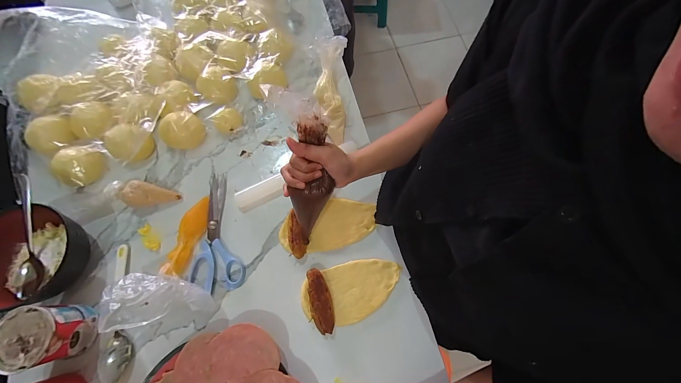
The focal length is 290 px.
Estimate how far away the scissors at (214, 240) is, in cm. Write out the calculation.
Edges: (226, 175), (201, 286)
True size parallel to the image plane ≈ 18.6 cm
Size in pixels = √((226 - 201)² + (286 - 175)²) = 114 px
Depth = focal length × true size / size in pixels = 290 × 18.6 / 114 = 47.3 cm
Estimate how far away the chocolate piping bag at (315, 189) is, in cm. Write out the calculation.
Edges: (266, 84), (306, 243)
True size parallel to the image plane ≈ 22.3 cm
Size in pixels = √((306 - 266)² + (243 - 84)²) = 164 px
Depth = focal length × true size / size in pixels = 290 × 22.3 / 164 = 39.4 cm
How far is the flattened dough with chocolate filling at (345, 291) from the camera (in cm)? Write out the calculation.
Edges: (301, 296), (399, 278)
True size parallel to the image plane ≈ 15.1 cm
Size in pixels = √((399 - 301)² + (296 - 278)²) = 100 px
Depth = focal length × true size / size in pixels = 290 × 15.1 / 100 = 43.8 cm
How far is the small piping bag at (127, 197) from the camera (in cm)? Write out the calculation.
Edges: (65, 214), (171, 189)
True size parallel to the image plane ≈ 17.8 cm
Size in pixels = √((171 - 65)² + (214 - 189)²) = 109 px
Depth = focal length × true size / size in pixels = 290 × 17.8 / 109 = 47.4 cm
